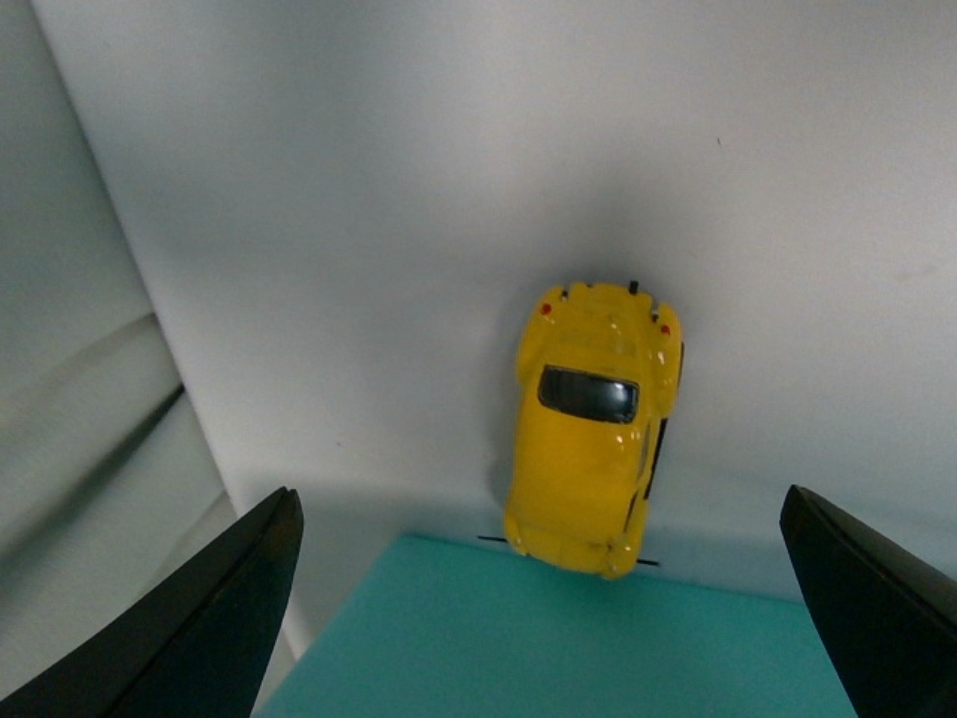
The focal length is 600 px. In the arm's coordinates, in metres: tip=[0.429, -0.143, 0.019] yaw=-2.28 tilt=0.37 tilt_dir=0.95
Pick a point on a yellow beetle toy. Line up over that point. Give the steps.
Yellow beetle toy: pixel (597, 427)
Going straight down, the gripper lands at: (603, 326)
Error right in the picture ≈ 0.005 m
Error up in the picture ≈ -0.021 m
Picture right, in the arm's axes = (cos(yaw), sin(yaw)) = (cos(-2.28), sin(-2.28)) = (-0.651, -0.759)
Picture up, in the arm's axes = (-sin(yaw), cos(yaw)) = (0.759, -0.651)
Move = error right · picture right + error up · picture up = 0.005 · (-0.651, -0.759) + (-0.021) · (0.759, -0.651) = (-0.019, 0.010) m
Target = tip + move = (0.429, -0.143) + (-0.019, 0.010) = (0.410, -0.133) m
Distance to move = √((-0.019)² + 0.010²) = 0.021 m
Lined up already (within 0.02 m)? 0.021 ≥ 0.02, so no
